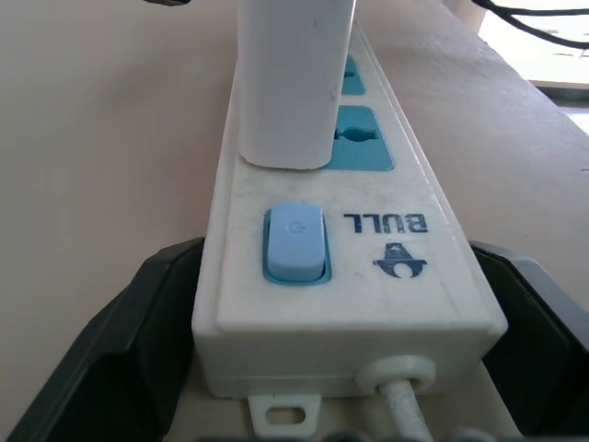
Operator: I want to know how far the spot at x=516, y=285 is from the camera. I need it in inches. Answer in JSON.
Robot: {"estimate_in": 2.8}
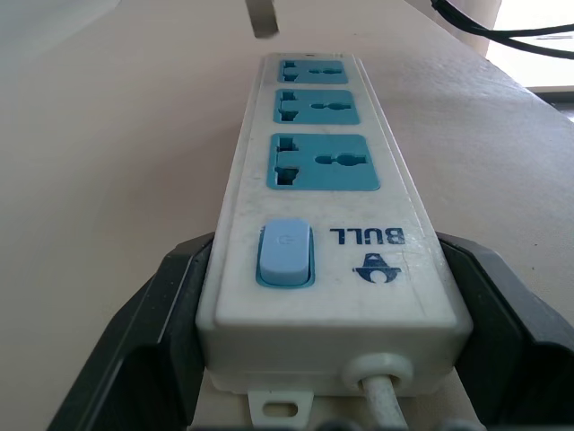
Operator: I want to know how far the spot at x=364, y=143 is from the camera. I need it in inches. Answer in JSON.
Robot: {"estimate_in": 4.7}
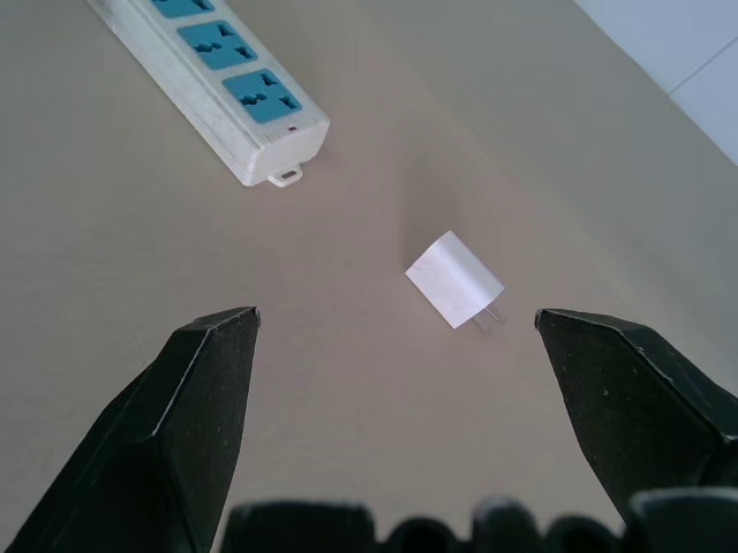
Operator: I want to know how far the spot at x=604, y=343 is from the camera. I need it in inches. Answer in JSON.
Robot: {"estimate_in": 3.1}
